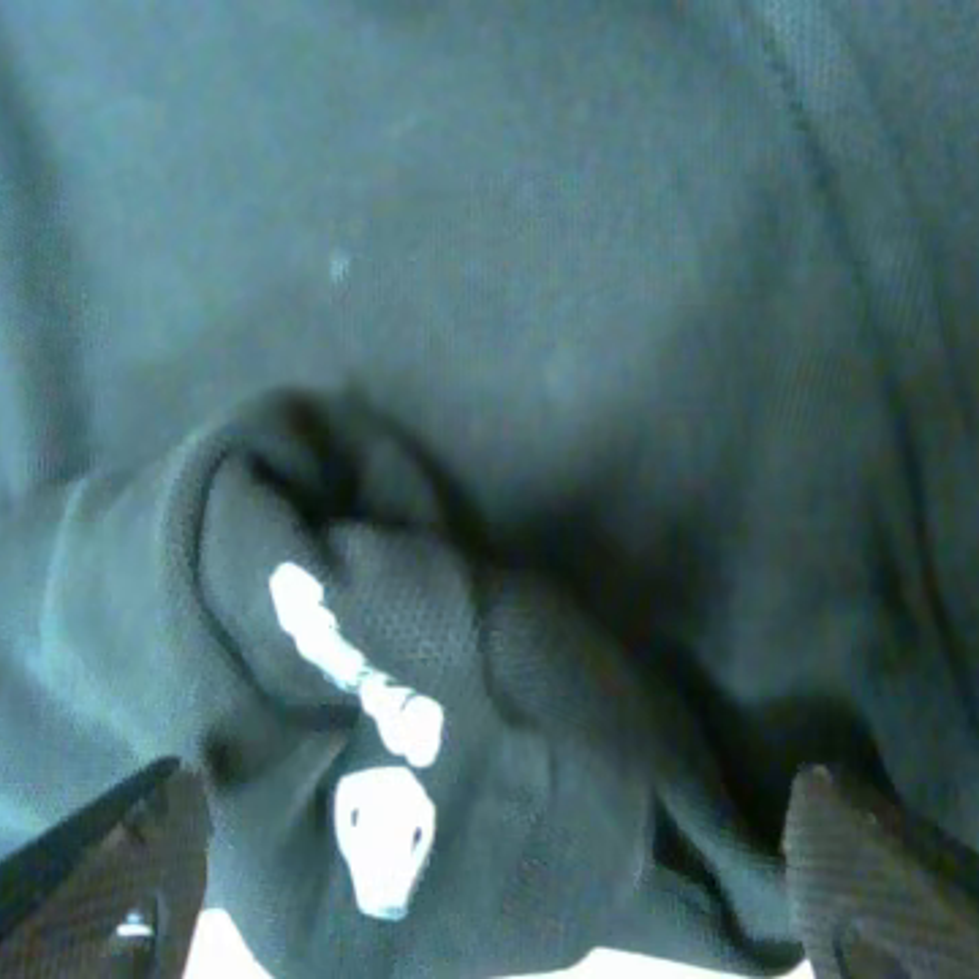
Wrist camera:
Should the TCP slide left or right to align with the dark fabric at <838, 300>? Right
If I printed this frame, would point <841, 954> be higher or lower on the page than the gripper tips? Lower
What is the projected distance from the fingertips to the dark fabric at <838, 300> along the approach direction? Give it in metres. 0.051 m
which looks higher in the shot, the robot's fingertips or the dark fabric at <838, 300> The dark fabric at <838, 300>
